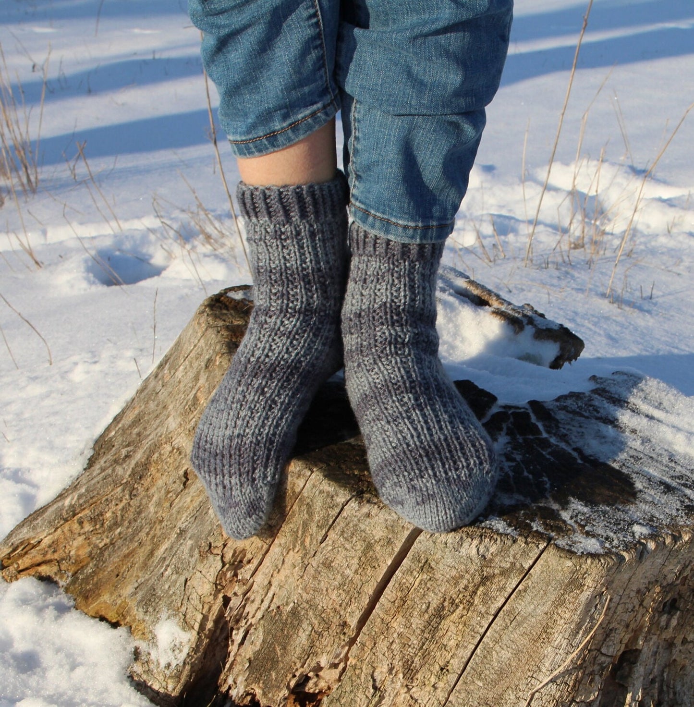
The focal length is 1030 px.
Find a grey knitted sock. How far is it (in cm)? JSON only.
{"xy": [275, 347], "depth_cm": 86.3}
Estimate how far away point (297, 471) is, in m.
0.829
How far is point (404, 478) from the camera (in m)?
0.777
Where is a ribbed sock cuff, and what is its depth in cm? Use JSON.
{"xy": [294, 201], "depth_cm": 83.2}
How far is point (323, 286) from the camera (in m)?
0.884
